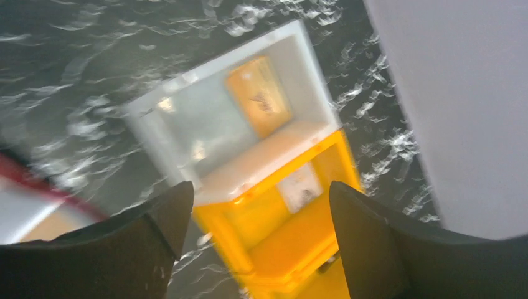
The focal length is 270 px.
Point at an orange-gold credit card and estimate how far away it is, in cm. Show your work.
Position in the image: (253, 84)
Endpoints: (244, 64), (276, 129)
Apparent size = √((276 − 244)² + (129 − 64)²) = 72 px
Actual size ≈ 8.9 cm
Distance = focal length × actual size ÷ apparent size = 270 × 8.9 ÷ 72 = 33.4 cm
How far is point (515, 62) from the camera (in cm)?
28.9
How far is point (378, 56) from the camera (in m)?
0.408
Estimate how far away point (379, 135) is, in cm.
43.4
